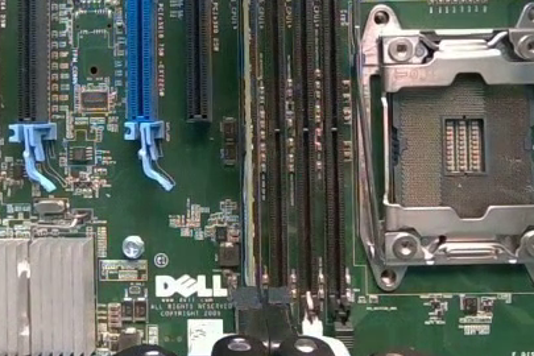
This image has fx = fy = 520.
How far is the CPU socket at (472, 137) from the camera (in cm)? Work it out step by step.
True span ≈ 8.3 cm
Edges: (471, 30), (475, 264)
Span in pixels = √((475 − 471)² + (264 − 30)²) = 234 px
Distance from the camera = focal length × true span ÷ span in pixels = 520 × 8.3 ÷ 234 = 18.4 cm
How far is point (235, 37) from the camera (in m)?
0.194
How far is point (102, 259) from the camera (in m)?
0.193
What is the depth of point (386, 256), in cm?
18.4
